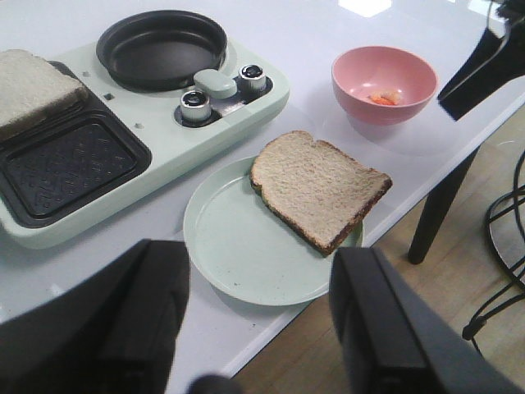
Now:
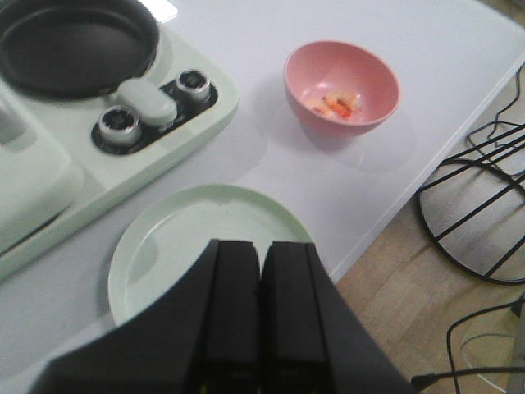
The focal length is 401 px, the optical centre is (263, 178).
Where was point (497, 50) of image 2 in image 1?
out of view
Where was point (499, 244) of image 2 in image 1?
out of view
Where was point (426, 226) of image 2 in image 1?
[498, 257]
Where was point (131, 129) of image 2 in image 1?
[203, 105]
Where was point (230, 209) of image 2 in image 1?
[283, 179]
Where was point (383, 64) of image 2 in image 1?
[422, 61]
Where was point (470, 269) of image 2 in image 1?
out of view
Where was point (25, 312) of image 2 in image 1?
[117, 248]
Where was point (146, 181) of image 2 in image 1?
[214, 152]
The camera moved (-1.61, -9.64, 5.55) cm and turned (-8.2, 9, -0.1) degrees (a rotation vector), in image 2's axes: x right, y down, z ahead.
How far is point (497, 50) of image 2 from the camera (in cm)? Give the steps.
In image 1: out of view, so can't triangulate
Depth: about 62.9 cm
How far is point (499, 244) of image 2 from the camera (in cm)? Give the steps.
In image 1: out of view, so can't triangulate
Depth: about 139.3 cm
